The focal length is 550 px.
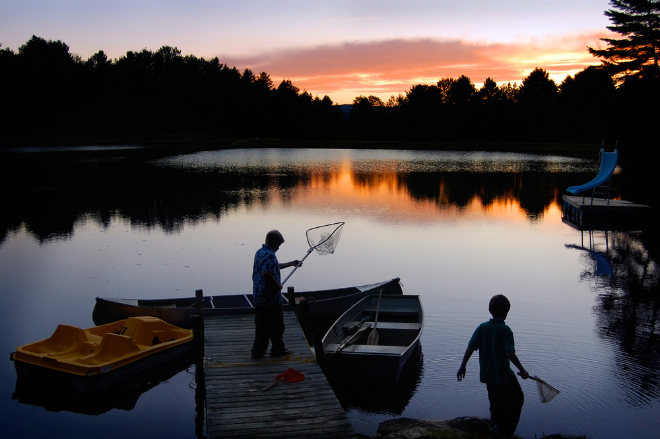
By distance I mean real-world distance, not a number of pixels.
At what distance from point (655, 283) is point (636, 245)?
5.53 meters

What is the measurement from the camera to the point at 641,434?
7.41 meters

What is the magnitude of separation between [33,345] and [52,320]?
2997 mm

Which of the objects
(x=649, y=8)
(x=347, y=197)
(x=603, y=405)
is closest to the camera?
(x=603, y=405)

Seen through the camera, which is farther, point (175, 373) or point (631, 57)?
point (631, 57)

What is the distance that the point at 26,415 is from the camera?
27.1ft

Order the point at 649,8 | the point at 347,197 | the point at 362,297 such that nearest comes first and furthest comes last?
the point at 362,297 → the point at 347,197 → the point at 649,8

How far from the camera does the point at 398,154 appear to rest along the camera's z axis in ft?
257

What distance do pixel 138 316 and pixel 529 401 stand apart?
281 inches

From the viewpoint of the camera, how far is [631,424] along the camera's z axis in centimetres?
767

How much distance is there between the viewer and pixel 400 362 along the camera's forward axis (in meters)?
8.42

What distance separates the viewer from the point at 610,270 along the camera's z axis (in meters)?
15.9

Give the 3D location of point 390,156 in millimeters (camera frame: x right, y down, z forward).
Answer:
(7911, -8213, 72312)

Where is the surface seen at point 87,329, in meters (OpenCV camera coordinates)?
(-4.30, 1.96, 9.80)

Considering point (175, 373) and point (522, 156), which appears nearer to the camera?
point (175, 373)

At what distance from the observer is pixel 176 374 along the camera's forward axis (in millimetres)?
9664

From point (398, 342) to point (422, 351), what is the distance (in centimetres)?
51

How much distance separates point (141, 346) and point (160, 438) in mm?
2188

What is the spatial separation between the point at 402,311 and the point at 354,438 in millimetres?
5071

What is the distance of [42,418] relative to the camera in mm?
8234

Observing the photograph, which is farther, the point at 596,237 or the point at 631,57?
the point at 631,57

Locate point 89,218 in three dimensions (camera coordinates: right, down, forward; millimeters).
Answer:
(-10758, -30, 24688)

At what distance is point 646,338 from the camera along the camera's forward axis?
1061cm
